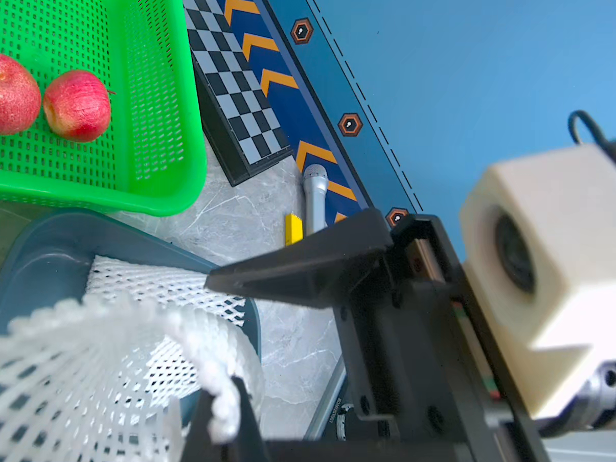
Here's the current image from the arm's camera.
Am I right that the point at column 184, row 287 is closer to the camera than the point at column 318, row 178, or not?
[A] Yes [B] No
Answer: [A] Yes
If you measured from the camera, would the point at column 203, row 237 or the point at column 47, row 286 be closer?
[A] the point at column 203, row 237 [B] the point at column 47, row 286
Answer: [B] the point at column 47, row 286
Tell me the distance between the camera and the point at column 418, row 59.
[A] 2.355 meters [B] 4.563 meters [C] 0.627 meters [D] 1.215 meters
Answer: [C] 0.627 meters
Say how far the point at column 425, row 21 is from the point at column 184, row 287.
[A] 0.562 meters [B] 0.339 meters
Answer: [A] 0.562 meters
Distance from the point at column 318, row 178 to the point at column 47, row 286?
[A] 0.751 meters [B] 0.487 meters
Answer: [B] 0.487 meters
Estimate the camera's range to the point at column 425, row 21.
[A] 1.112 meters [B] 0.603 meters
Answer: [B] 0.603 meters
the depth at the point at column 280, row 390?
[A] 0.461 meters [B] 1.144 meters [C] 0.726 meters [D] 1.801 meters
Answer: [A] 0.461 meters
